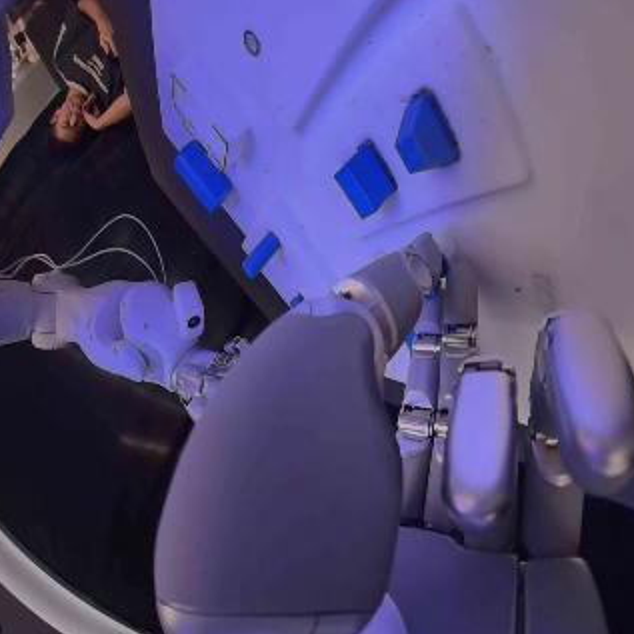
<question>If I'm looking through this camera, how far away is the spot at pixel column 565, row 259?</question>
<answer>In this image, the depth of the spot at pixel column 565, row 259 is roughly 0.084 meters.</answer>
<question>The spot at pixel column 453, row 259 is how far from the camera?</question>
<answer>The camera's distance to the spot at pixel column 453, row 259 comes out to 0.139 meters.</answer>
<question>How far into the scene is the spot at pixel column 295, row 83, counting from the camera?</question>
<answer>From where the picture was taken, the spot at pixel column 295, row 83 is about 0.137 meters away.</answer>
